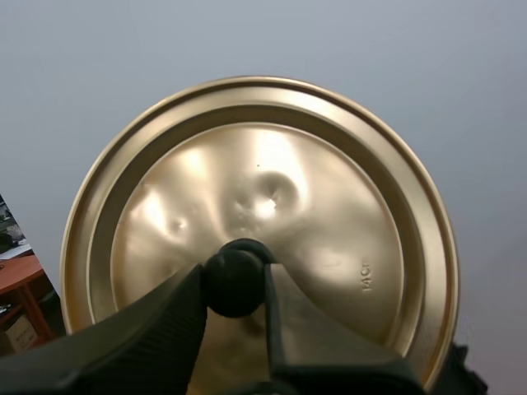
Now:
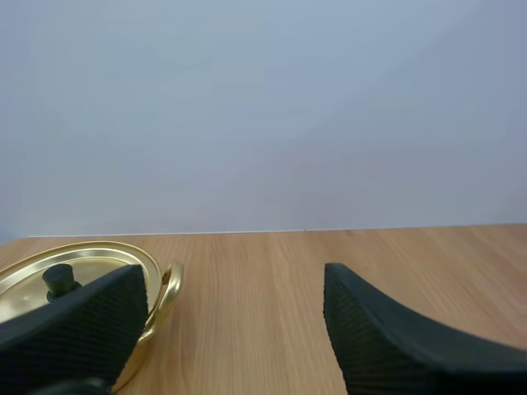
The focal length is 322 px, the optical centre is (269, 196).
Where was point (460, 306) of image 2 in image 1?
out of view
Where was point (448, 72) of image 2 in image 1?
out of view
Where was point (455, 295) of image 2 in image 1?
out of view
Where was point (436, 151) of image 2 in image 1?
out of view
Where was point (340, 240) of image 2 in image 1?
out of view
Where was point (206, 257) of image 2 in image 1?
out of view
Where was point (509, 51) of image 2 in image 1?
out of view
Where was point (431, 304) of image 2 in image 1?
out of view
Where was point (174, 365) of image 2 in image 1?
out of view
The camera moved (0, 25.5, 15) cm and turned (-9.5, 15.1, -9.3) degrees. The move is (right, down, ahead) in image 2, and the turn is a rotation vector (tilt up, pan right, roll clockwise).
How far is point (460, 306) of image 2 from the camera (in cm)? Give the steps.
In image 1: out of view, so can't triangulate
Depth ~ 37.3 cm
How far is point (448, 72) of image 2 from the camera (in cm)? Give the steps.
In image 1: out of view, so can't triangulate
Depth ~ 43.2 cm
